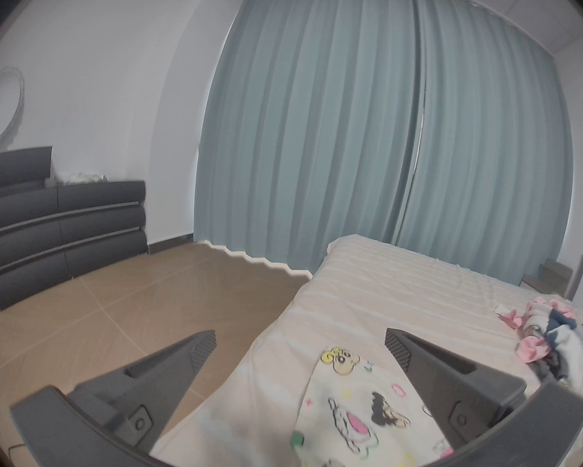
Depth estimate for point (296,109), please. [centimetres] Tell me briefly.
Maybe 112.7cm.
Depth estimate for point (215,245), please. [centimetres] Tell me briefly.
Maybe 159.1cm.
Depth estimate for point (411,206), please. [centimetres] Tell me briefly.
Maybe 97.9cm.
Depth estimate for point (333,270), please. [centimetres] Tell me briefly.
Maybe 49.3cm.
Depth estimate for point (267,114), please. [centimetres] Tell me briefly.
Maybe 118.8cm.
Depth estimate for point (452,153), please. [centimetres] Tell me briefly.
Maybe 83.9cm.
